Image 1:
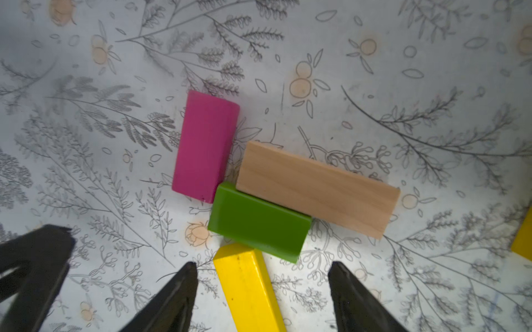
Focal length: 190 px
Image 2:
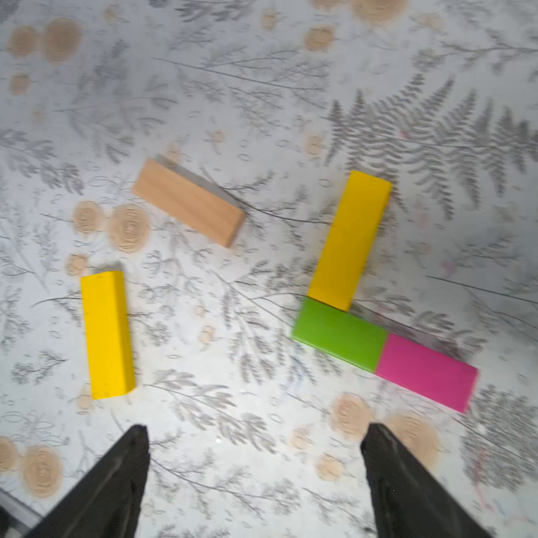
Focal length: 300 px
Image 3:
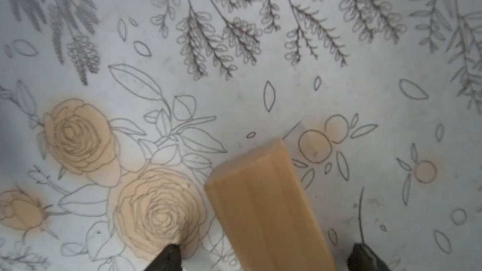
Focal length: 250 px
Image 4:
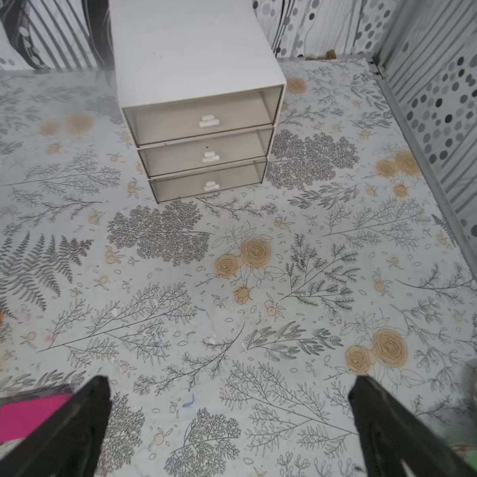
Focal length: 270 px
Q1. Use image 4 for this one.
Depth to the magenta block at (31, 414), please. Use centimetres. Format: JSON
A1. {"estimate_cm": 25.2}

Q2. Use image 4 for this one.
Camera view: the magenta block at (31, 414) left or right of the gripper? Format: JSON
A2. {"estimate": "left"}

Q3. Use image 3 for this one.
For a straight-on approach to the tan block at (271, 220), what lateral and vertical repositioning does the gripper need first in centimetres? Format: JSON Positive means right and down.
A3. {"right_cm": 0.1, "down_cm": -2.4}

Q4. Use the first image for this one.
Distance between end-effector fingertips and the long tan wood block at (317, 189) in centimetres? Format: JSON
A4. {"estimate_cm": 5.0}

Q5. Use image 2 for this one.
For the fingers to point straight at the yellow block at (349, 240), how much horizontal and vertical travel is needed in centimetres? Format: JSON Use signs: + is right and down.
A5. {"right_cm": 6.4, "down_cm": -1.0}

